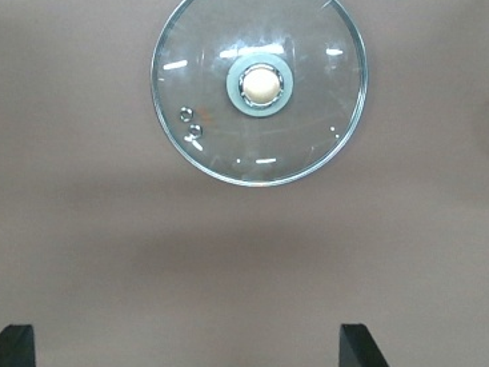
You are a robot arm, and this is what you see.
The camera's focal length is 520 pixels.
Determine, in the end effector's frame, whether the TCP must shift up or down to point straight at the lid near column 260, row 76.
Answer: up
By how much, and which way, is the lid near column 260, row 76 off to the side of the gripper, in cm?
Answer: right by 5.0
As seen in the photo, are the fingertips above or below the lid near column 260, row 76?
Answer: below
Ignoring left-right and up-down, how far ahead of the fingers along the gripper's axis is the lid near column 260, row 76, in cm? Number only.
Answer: 37.2
